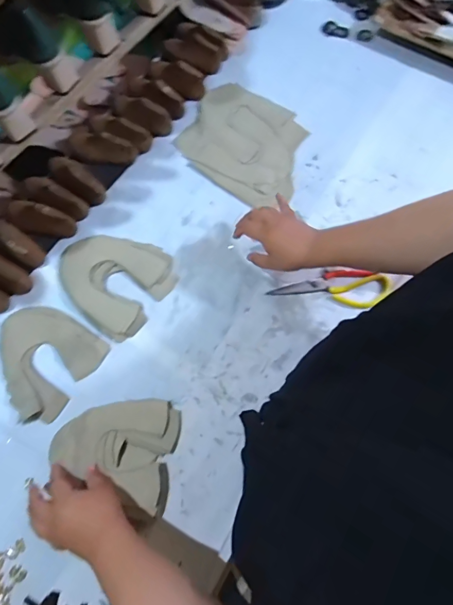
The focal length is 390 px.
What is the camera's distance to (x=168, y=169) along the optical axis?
763 mm

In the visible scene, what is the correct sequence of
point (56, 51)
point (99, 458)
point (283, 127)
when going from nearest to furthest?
point (99, 458)
point (56, 51)
point (283, 127)

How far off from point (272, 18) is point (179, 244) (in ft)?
1.80

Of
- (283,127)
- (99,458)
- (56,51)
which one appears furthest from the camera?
(283,127)

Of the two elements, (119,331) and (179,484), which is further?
(119,331)

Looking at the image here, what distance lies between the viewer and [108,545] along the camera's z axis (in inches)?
18.82

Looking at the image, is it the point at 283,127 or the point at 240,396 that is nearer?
the point at 240,396

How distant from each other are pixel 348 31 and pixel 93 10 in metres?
0.55

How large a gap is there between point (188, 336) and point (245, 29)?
2.201ft

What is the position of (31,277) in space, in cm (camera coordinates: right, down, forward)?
(-34.9, -4.5, 69.5)

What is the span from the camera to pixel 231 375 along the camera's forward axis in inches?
25.49

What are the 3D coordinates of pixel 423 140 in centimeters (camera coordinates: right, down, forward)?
(39.2, -32.2, 77.3)

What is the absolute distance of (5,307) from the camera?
0.68 meters

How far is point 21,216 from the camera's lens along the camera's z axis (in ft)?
2.30

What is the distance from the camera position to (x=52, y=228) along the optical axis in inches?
27.94

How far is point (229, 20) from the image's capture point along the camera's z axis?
0.83 m

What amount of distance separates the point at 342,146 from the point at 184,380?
0.55 metres

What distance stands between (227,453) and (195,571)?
16.6 cm

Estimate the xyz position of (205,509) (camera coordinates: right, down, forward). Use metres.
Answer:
(-0.032, 0.313, 0.587)

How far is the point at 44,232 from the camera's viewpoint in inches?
28.16

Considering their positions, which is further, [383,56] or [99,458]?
[383,56]

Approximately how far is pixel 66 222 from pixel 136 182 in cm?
15.3

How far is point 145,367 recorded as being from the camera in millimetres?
651
